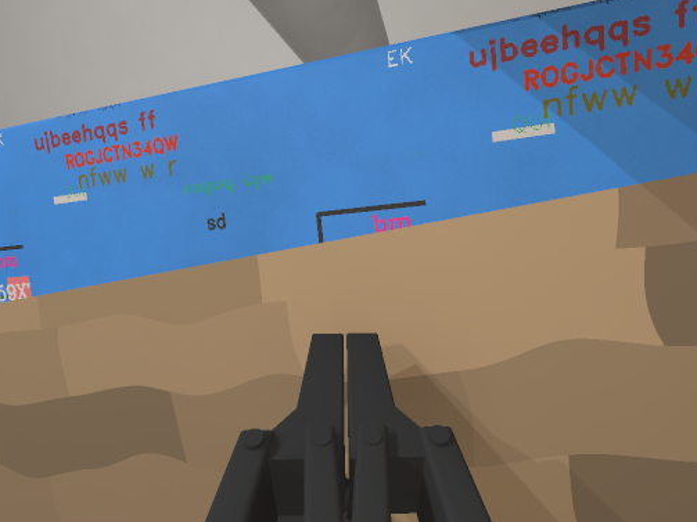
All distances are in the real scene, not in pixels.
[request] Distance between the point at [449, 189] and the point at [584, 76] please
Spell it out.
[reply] five centimetres
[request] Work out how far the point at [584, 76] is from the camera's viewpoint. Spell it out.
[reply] eleven centimetres
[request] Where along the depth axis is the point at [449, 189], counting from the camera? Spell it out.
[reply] twelve centimetres
